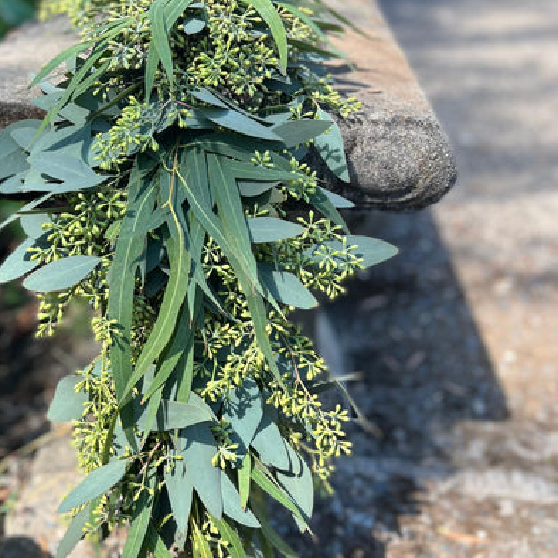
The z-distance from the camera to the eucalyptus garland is seventy-nine centimetres.
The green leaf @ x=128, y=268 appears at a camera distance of seventy-eight centimetres.
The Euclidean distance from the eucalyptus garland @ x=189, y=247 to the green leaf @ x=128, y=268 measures four centimetres.
